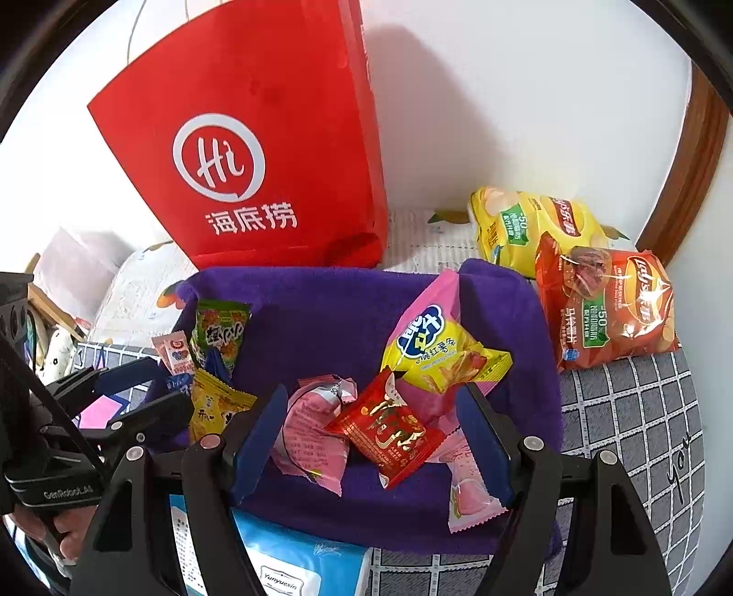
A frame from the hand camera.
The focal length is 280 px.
From the lens, the surface at x=390, y=455 is about 158 millimetres away.
As for the surface at x=362, y=527 and the surface at x=232, y=103, the farther away is the surface at x=362, y=527.
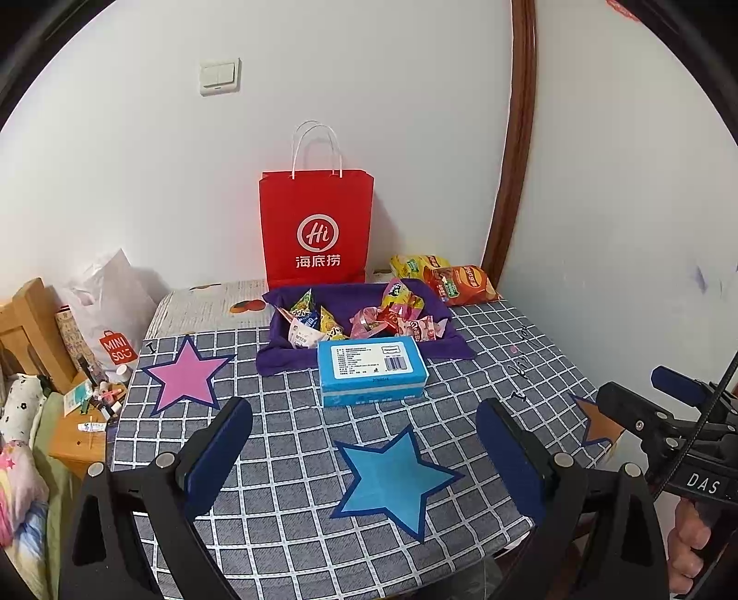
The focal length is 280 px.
From the lens, the surface at x=550, y=403 is about 423 millimetres away.
As for the surface at x=353, y=566 and the surface at x=539, y=138, the farther away is the surface at x=539, y=138.
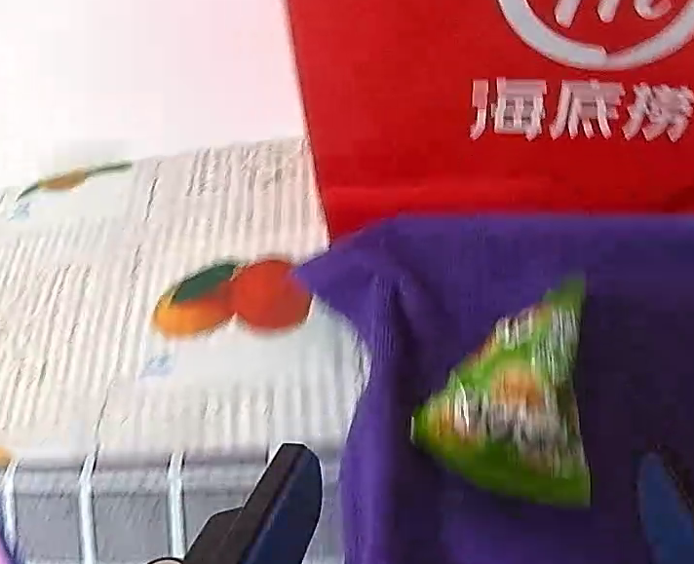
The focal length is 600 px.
From the lens, the surface at x=540, y=506 is about 208 millimetres away.
As for the surface at x=483, y=370 and the surface at x=53, y=445, the farther away is the surface at x=53, y=445.
